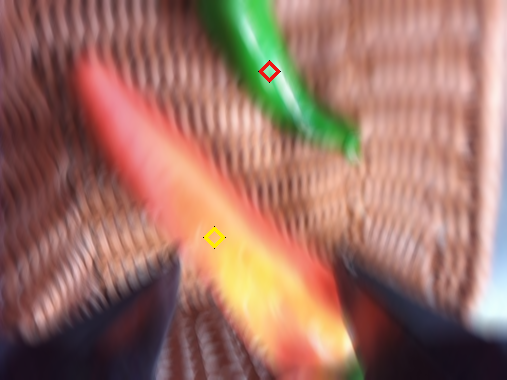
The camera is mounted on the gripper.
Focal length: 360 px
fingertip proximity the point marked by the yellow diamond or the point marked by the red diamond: point marked by the yellow diamond
